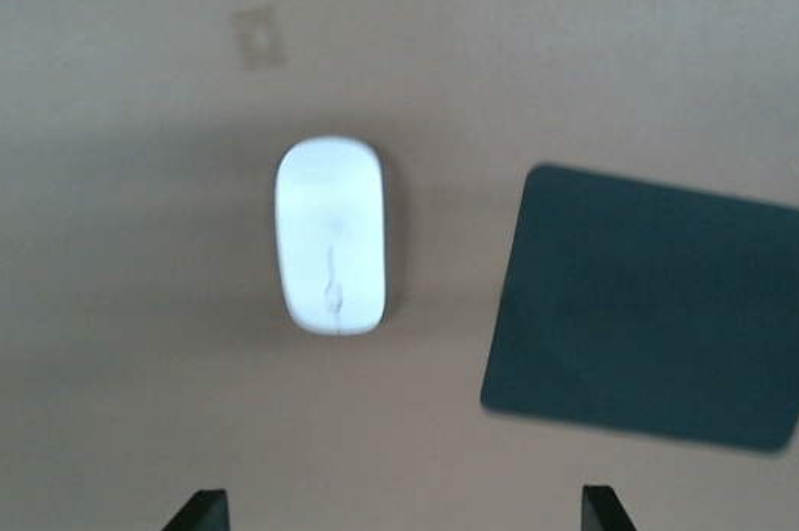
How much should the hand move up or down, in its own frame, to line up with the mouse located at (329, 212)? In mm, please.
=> up: 81 millimeters
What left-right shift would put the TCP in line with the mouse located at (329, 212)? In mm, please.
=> left: 54 millimeters
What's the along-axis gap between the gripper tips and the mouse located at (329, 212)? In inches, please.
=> 6.7 inches
